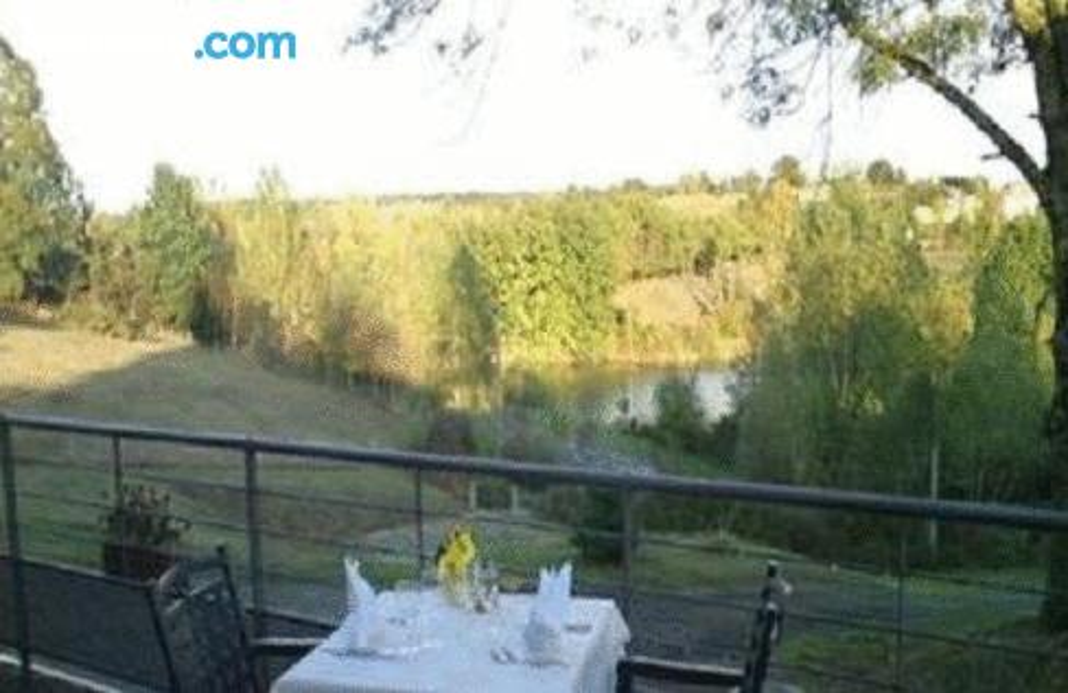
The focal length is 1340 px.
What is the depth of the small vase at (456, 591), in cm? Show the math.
Edge pixels: (460, 578), (460, 608)
Real size ~ 7.7 cm
Size in the image = 608 - 578 = 30 px
Distance = focal length * real size / size in the image = 1340 * 7.7 / 30 = 343.9 cm
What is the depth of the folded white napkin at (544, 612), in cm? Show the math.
Edge pixels: (552, 567), (541, 664)
Real size ~ 22.5 cm
Size in the image = sqrt((552 - 541)**2 + (664 - 567)**2) = 98 px
Distance = focal length * real size / size in the image = 1340 * 22.5 / 98 = 307.7 cm
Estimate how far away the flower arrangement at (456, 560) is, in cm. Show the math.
Edge pixels: (463, 525), (451, 599)
Real size ~ 18.9 cm
Size in the image = sqrt((463 - 451)**2 + (599 - 525)**2) = 75 px
Distance = focal length * real size / size in the image = 1340 * 18.9 / 75 = 337.7 cm
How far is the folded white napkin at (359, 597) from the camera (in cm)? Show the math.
Edge pixels: (355, 558), (361, 650)
Real size ~ 21.8 cm
Size in the image = sqrt((361 - 355)**2 + (650 - 558)**2) = 92 px
Distance = focal length * real size / size in the image = 1340 * 21.8 / 92 = 317.5 cm
